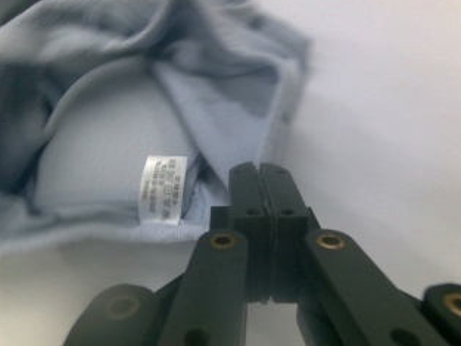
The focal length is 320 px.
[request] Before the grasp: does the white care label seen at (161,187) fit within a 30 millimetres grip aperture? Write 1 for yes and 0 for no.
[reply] 1
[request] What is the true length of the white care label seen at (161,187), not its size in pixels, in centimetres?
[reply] approx. 3.2 centimetres
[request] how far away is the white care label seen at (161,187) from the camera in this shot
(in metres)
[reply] approx. 0.143 metres
